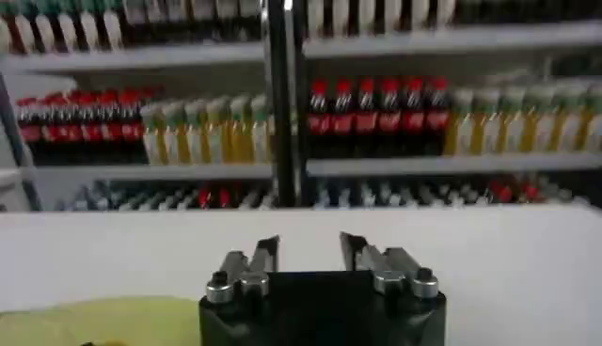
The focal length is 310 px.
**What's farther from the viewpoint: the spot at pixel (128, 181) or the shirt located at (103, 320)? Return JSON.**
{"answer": "spot at pixel (128, 181)"}

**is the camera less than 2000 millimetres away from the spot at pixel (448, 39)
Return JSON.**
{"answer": true}

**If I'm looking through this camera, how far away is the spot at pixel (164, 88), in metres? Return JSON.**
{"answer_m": 1.242}

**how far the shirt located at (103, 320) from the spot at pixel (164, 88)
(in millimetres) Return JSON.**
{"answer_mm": 1163}

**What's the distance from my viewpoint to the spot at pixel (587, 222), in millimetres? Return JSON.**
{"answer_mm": 407}

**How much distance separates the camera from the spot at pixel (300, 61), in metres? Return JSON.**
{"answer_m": 0.897}

